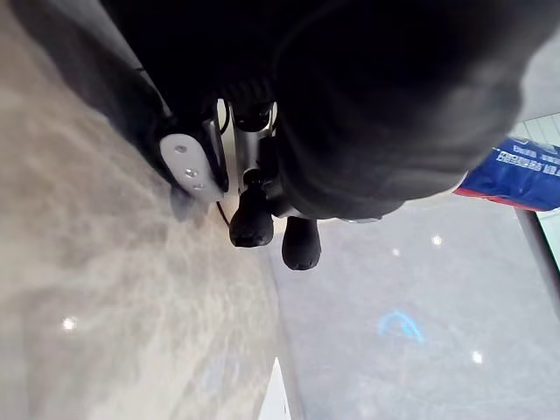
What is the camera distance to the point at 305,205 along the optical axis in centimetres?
8.0

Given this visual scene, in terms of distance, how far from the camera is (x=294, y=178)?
2.82 inches

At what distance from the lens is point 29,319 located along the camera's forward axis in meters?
0.05

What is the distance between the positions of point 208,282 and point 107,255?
0.197 ft

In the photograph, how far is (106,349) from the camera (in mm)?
61

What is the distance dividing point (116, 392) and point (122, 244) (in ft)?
0.11

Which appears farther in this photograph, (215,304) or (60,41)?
(215,304)

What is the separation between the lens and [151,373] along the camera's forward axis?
0.237 ft

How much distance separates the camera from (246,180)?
0.393 feet

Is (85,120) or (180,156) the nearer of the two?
(85,120)

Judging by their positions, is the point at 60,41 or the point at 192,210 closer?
the point at 60,41

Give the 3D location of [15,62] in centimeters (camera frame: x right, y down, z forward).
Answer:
(-5.2, -3.0, 5.0)

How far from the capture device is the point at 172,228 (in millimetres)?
95

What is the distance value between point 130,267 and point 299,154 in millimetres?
52

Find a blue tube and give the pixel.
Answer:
(518, 167)

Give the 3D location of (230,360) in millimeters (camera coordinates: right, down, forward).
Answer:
(-26, 65, 123)

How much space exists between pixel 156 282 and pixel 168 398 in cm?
3.2

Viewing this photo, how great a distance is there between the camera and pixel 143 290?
0.239 feet
